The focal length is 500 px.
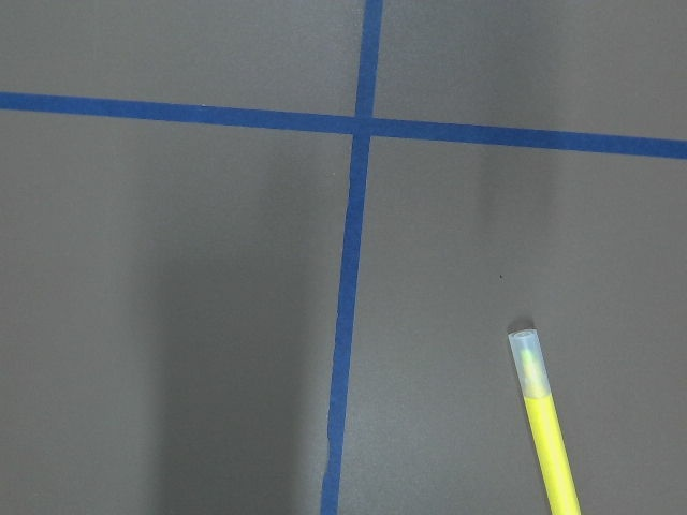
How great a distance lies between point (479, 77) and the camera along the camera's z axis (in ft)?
0.919

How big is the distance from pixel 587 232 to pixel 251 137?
0.200 m

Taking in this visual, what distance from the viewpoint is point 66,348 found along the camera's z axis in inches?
11.81

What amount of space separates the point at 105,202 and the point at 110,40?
0.095 metres

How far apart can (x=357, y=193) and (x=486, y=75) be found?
9.8 centimetres

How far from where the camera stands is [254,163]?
289mm

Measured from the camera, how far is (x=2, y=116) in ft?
0.965

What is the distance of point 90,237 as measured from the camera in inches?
11.64

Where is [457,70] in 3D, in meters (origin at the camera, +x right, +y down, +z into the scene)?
(0.065, -0.105, 0.281)

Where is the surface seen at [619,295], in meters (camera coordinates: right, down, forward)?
(0.158, 0.023, 0.283)

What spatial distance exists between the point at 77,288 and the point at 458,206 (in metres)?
0.232

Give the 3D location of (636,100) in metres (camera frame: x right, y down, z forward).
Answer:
(0.164, -0.087, 0.277)

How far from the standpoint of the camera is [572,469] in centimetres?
29.0

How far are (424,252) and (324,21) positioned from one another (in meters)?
0.144

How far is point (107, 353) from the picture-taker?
299 mm

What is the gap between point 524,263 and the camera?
28.5 centimetres

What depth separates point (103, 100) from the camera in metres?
0.291

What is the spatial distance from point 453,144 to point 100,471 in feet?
0.951
